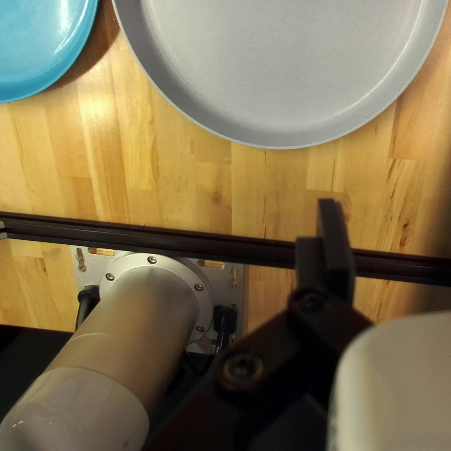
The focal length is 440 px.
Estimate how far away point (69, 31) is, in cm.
36.8
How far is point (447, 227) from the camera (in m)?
0.418
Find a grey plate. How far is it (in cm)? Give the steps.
Position in the image: (280, 59)
Edge pixels: (147, 74), (415, 74)
Size in pixels = 415 - 147 = 268 px
Actual size ≈ 21.4 cm
Distance from the camera = focal length · actual size / size in pixels = 440 · 21.4 / 268 = 35.1 cm
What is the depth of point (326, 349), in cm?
9.4
